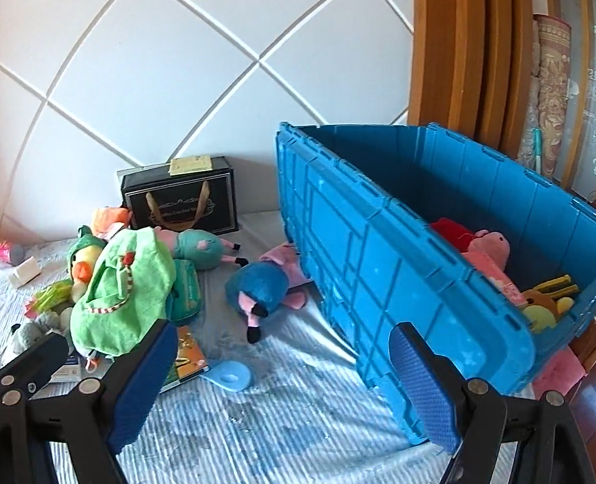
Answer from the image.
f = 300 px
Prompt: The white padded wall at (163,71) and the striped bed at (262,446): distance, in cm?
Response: Around 82.6 cm.

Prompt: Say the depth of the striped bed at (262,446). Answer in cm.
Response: 35.3 cm from the camera.

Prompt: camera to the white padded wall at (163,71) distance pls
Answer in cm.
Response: Maybe 62.4 cm.

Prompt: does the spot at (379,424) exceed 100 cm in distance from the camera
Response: No.

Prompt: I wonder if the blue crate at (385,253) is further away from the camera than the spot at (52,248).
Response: No.

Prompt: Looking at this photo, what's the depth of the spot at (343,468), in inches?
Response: Around 12.8 in.

